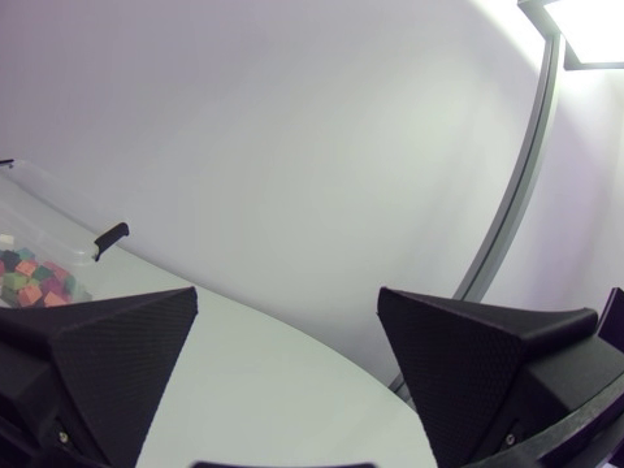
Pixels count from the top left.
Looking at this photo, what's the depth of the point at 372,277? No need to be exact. 0.84 m
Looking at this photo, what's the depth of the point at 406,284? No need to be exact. 0.87 m
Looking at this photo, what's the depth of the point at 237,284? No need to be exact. 0.76 m
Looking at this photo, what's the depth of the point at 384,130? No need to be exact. 0.72 m
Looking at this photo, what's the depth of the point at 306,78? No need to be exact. 0.65 m
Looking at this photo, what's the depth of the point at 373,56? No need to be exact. 0.66 m
